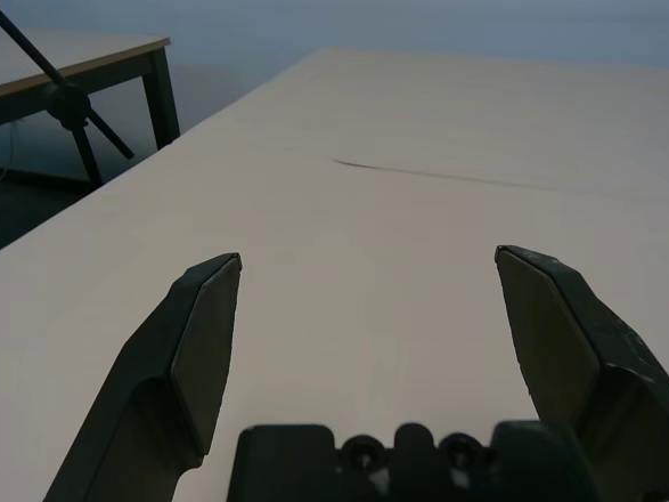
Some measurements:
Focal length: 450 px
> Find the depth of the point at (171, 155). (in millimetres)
471
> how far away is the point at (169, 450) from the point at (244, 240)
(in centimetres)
25.4
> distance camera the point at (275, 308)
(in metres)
0.267
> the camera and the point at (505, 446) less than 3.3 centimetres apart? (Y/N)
N
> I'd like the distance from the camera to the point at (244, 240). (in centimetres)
33.2
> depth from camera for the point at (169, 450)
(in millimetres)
84
